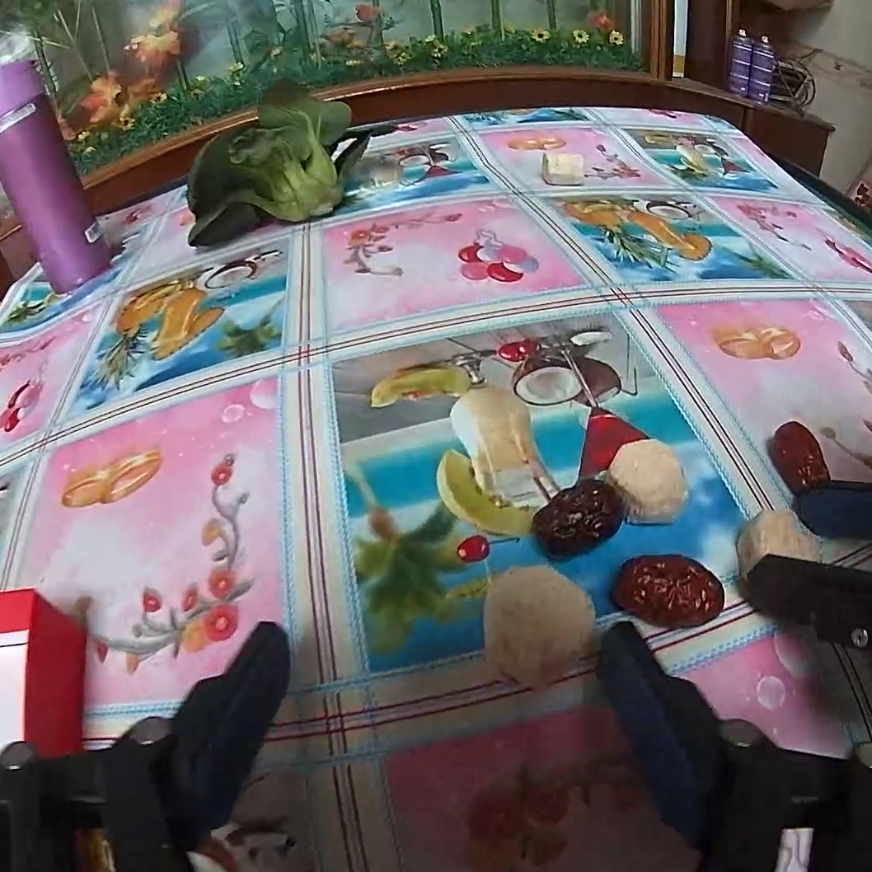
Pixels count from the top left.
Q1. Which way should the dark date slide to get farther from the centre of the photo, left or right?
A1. right

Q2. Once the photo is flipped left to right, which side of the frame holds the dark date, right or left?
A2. left

